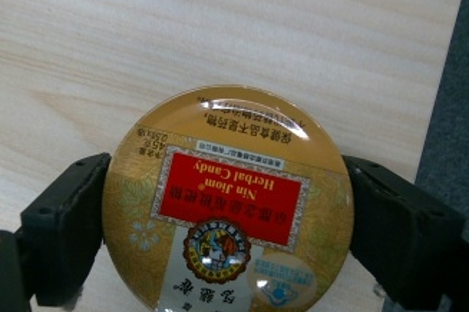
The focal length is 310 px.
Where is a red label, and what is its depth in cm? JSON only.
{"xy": [212, 188], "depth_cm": 7.5}
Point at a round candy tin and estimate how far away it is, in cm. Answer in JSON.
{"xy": [227, 205], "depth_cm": 7.5}
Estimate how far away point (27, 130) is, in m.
0.114
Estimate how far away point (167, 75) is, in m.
0.114
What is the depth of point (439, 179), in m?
0.739
